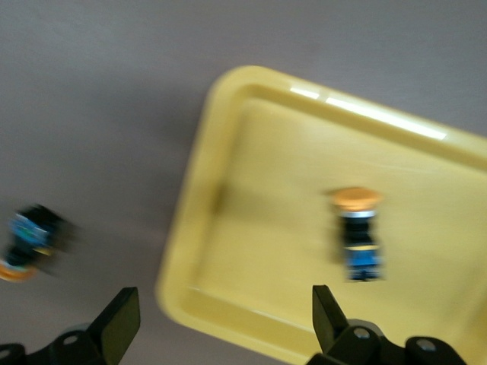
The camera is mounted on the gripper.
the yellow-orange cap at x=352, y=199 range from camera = 261 millimeters
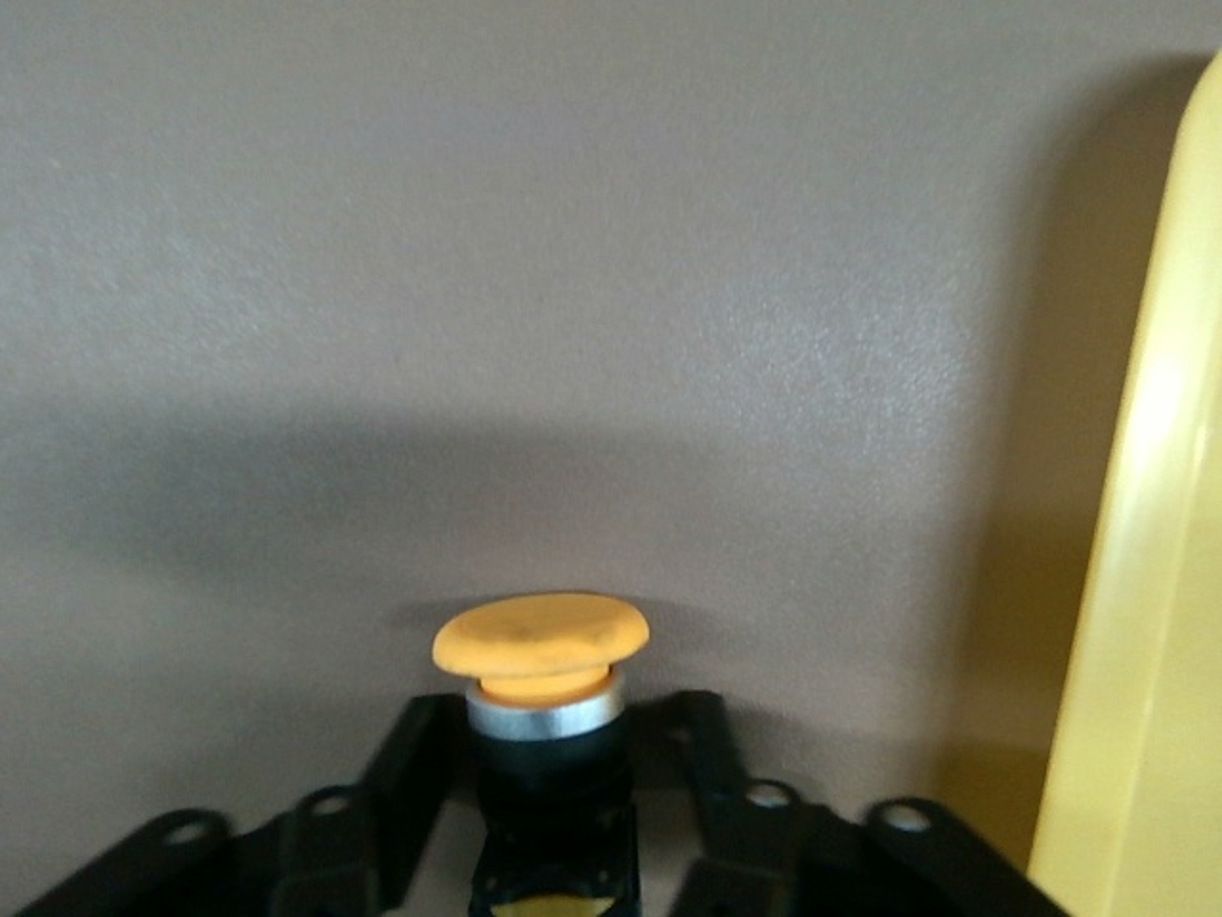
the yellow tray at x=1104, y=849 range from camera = 122 millimeters
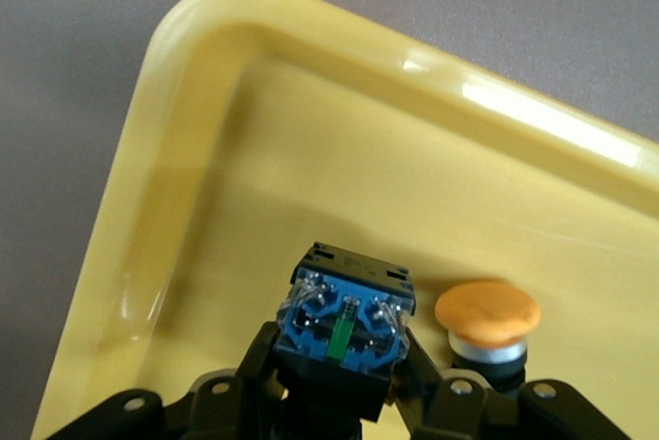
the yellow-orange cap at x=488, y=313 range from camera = 169 millimeters
